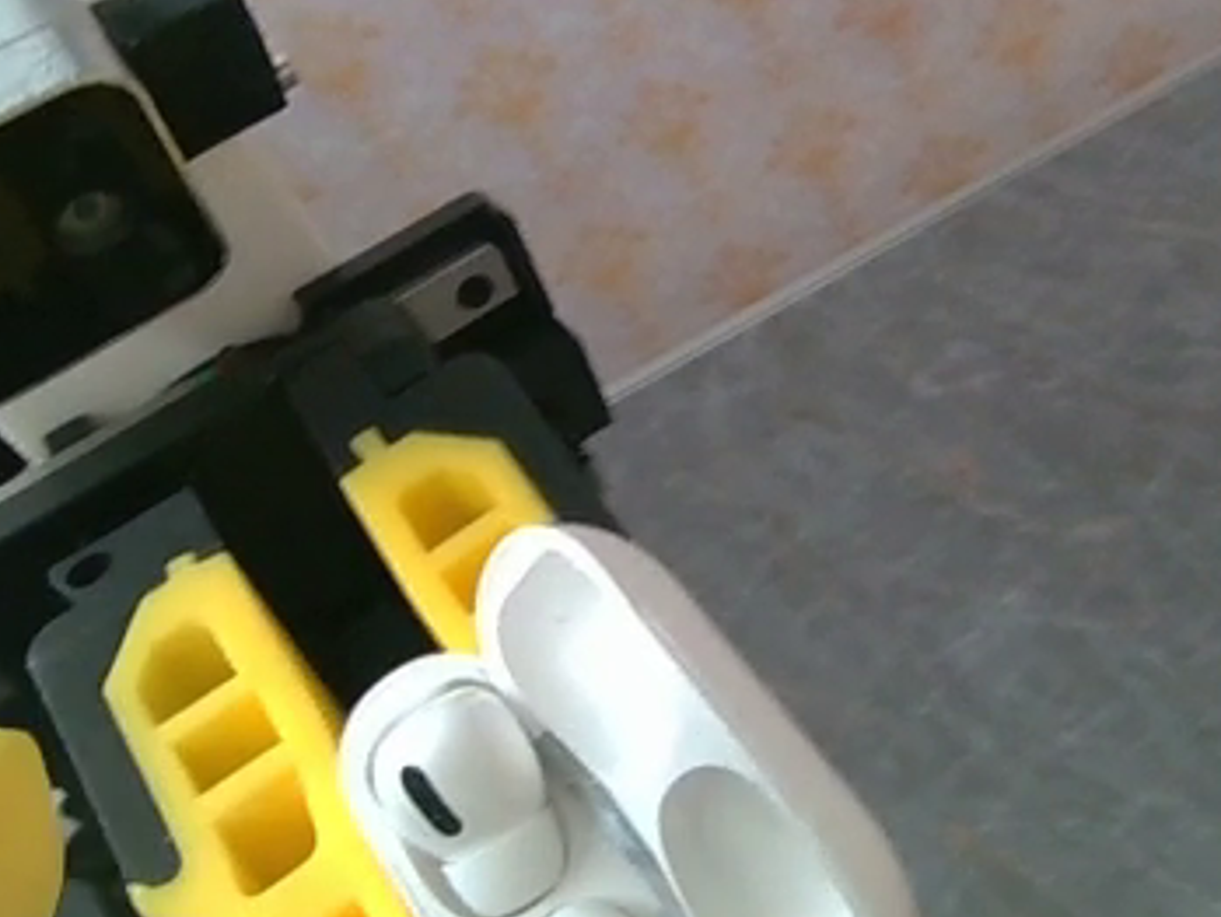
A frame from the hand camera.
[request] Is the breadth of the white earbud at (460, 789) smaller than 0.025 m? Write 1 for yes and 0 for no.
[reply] 1
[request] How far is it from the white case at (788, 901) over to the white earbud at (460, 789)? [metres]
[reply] 0.033 m
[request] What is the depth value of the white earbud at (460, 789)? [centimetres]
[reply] The depth is 13.3 cm.
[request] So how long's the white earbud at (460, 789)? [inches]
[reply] About 0.8 in.
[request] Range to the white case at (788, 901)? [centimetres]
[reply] About 12.6 cm.
